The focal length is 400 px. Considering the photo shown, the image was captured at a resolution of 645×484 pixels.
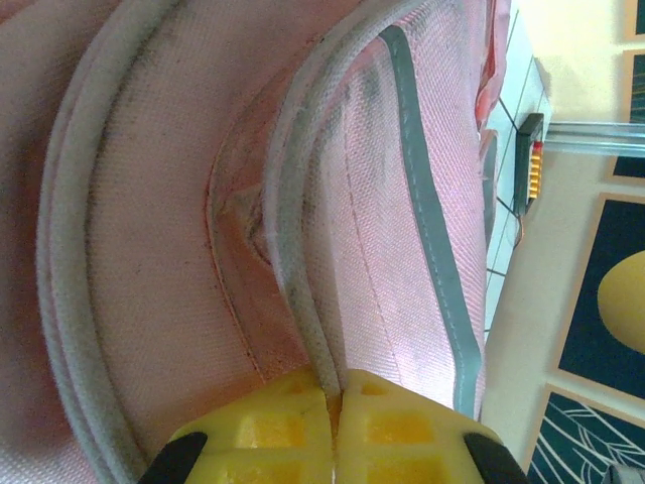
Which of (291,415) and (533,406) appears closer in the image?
(291,415)

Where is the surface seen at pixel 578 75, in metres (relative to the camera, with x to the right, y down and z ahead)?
(0.364, -0.238, 0.556)

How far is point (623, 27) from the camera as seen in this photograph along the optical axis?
445 mm

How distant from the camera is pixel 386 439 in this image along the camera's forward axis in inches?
2.81

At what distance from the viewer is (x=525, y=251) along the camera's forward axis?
29.29 inches

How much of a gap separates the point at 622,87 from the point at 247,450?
710mm

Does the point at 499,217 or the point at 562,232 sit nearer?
the point at 499,217

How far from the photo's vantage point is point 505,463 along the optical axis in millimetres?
57

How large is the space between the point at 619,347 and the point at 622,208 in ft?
0.77

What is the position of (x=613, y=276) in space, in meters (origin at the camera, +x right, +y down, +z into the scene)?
(0.496, 0.055, 0.668)

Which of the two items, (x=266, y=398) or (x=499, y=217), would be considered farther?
(x=499, y=217)

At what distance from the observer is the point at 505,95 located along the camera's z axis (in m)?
0.49

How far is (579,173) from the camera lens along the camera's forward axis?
71.6 cm

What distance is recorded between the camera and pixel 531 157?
58.5 centimetres

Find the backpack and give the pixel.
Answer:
(152, 202)

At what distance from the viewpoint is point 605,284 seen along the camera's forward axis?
0.67 meters

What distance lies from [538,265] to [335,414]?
76.8cm

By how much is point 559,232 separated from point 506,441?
39.2cm
